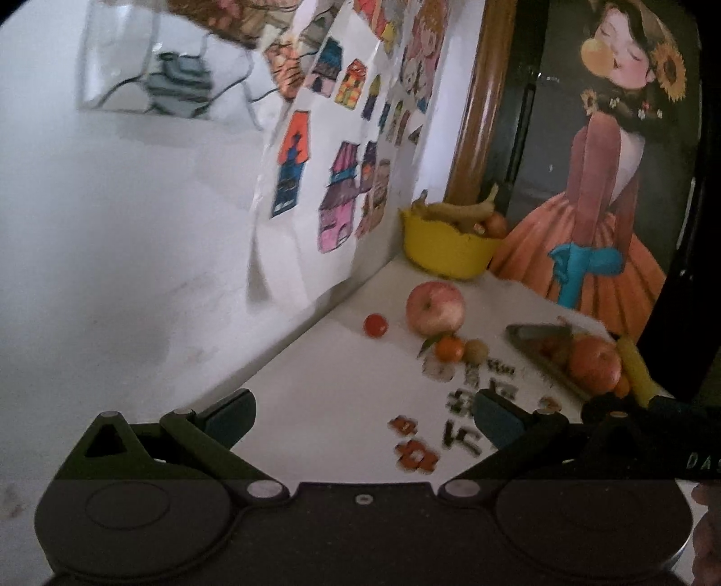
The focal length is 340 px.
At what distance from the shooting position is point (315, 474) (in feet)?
0.61

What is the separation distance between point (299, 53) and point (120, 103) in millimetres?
137

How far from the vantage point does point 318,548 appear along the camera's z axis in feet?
0.14

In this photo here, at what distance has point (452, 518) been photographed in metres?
0.05

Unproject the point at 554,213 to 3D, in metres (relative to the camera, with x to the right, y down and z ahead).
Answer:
(0.553, -0.284, 0.843)

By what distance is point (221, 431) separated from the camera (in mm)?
107

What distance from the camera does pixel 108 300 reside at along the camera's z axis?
0.12 metres

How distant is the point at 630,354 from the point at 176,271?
49.9cm

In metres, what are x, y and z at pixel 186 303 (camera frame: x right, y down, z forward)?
(-0.102, -0.004, 0.174)

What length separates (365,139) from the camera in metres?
0.33

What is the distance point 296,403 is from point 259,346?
64 millimetres

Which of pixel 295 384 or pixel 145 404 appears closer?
pixel 145 404

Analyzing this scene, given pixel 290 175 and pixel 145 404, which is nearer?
pixel 145 404

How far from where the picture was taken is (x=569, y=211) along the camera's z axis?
2.705ft

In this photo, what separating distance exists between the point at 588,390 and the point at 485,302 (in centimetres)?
27.1

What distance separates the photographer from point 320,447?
20.8cm

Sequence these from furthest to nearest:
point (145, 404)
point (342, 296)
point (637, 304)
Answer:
point (637, 304) > point (342, 296) > point (145, 404)

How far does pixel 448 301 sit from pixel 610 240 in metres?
0.82

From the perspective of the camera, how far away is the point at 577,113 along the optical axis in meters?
0.71

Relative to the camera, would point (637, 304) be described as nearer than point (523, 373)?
No

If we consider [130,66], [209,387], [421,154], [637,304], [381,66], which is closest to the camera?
[130,66]

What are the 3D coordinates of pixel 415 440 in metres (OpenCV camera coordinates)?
(0.037, 0.094, 0.233)

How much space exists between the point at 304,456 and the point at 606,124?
1107mm
